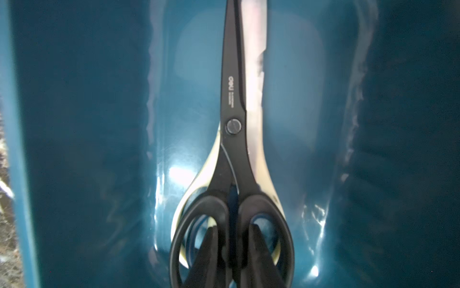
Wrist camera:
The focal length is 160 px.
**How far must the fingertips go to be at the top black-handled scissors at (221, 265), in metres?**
around 0.015 metres

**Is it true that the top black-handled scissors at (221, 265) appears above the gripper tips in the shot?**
no

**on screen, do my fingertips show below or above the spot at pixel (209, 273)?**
above

